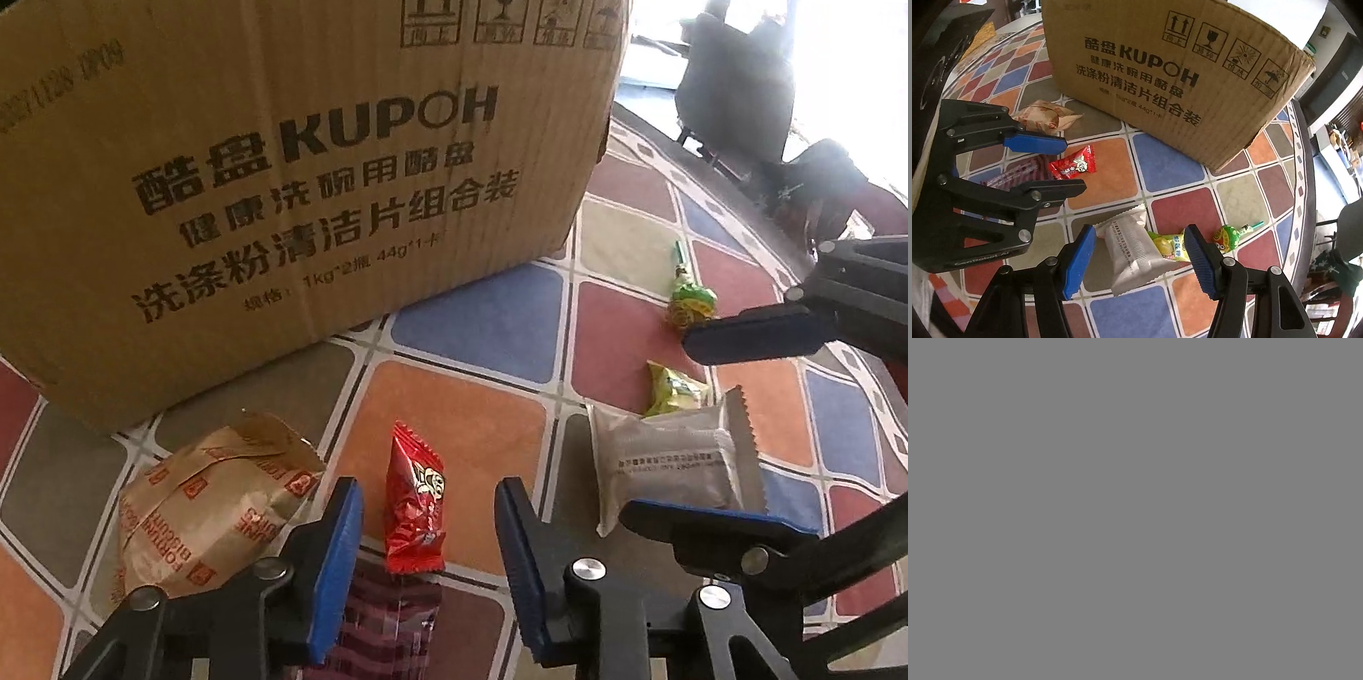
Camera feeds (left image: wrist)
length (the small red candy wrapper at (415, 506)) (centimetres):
4.2
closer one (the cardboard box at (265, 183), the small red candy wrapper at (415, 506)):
cardboard box
